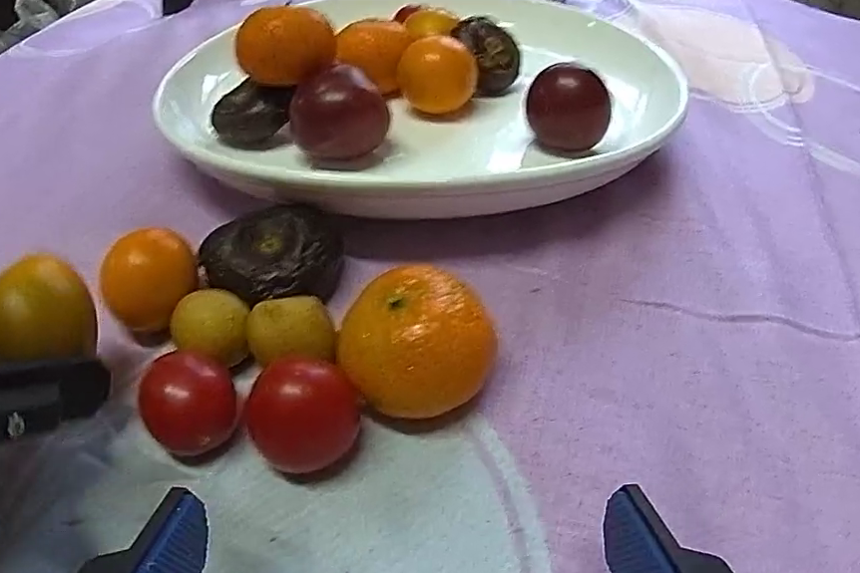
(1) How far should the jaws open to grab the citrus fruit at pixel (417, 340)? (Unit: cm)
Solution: ~3.9 cm
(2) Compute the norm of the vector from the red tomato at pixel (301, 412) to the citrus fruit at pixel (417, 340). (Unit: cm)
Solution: ~3.4 cm
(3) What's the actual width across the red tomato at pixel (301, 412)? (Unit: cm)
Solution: ~2.9 cm
